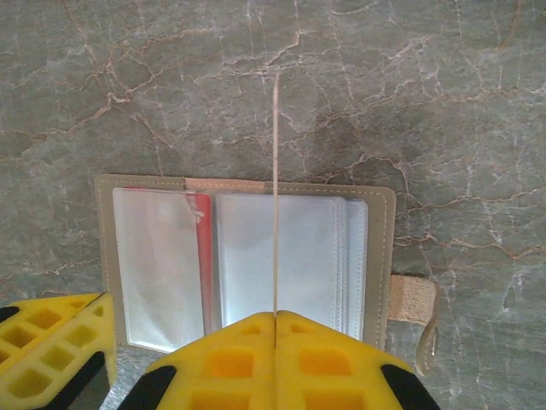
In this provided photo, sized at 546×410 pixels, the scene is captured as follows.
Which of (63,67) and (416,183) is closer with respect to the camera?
(416,183)

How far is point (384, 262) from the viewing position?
149 millimetres

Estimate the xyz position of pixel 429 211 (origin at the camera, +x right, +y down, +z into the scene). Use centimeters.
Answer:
(6.5, 0.4, 14.0)

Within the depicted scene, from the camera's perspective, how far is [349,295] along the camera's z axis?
151 mm

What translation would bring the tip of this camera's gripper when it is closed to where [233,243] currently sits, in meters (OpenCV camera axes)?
(-0.021, -0.015, 0.070)

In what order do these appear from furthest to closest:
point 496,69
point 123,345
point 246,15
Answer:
point 123,345, point 246,15, point 496,69

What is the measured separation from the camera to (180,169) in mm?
174

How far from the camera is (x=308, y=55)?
0.143 meters

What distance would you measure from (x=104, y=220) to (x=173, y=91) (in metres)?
0.088

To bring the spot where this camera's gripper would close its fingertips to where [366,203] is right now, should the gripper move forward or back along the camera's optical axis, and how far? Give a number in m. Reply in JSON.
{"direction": "forward", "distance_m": 0.053}

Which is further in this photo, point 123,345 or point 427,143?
point 123,345

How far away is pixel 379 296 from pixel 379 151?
0.216 ft

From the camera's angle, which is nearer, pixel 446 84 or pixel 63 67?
pixel 446 84

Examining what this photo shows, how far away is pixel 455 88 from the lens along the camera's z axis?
0.129 meters

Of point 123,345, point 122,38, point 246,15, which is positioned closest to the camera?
point 246,15

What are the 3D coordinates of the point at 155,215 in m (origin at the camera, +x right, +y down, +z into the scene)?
(-0.063, 0.007, 0.175)

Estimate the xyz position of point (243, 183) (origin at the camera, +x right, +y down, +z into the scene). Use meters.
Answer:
(-0.016, -0.009, 0.163)

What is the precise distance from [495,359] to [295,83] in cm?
14.9

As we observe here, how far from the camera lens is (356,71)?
5.45 inches

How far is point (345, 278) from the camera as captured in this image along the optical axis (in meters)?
0.149

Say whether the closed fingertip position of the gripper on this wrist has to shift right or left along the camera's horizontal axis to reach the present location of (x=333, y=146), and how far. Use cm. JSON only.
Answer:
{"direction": "right", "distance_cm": 2.5}

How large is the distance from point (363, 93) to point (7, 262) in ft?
0.847

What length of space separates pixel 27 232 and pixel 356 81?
22.5 cm

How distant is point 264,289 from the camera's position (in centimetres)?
16.2

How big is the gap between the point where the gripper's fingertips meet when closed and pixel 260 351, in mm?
25

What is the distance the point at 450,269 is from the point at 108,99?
18.9 cm

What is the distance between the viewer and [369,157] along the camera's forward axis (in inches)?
5.65
